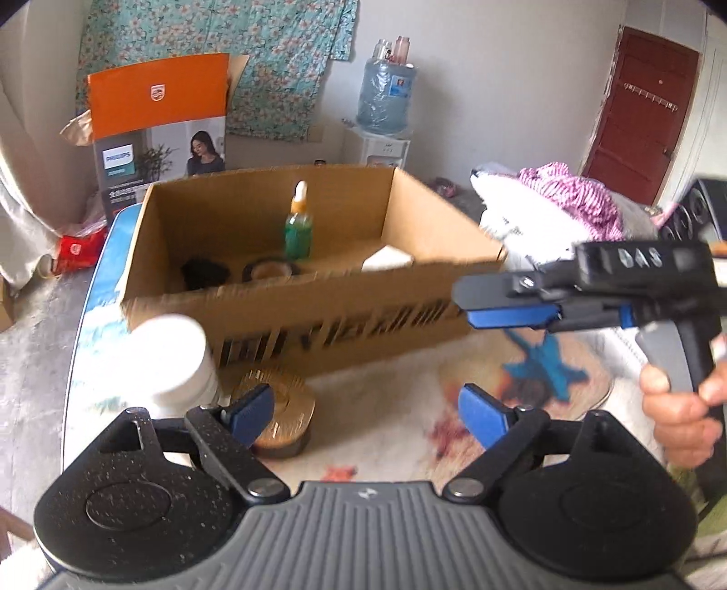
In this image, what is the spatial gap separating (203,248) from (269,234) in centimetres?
8.7

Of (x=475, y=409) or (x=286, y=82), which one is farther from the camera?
(x=286, y=82)

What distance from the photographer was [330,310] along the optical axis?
0.25 metres

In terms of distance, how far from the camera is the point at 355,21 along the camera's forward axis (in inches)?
49.59

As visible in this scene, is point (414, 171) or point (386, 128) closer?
point (386, 128)

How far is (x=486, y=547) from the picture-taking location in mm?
43

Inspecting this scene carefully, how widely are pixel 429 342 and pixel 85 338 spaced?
0.37 m

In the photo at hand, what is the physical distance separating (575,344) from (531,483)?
0.41 meters

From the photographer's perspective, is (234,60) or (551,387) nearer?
(551,387)

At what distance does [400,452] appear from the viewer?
251mm

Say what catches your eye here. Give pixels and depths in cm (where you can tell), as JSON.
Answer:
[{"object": "cardboard box", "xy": [318, 317], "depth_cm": 24.6}, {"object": "orange carton", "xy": [158, 132], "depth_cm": 79.3}, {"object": "green dropper bottle", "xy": [298, 228], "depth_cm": 39.3}, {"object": "gold-topped round tin", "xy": [281, 420]}, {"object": "white block", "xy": [387, 259]}, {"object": "table", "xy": [409, 408], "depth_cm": 28.6}]

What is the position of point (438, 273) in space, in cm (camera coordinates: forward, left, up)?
(27.0, -5.9, 3.0)

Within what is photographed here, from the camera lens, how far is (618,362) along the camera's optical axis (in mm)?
447

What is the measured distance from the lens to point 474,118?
186.5cm

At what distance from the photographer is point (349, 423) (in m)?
0.27

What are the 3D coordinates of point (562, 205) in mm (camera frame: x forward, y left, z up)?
(560, -385, 206)

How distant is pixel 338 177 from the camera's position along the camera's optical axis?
41.0 centimetres

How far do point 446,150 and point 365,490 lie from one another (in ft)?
7.38
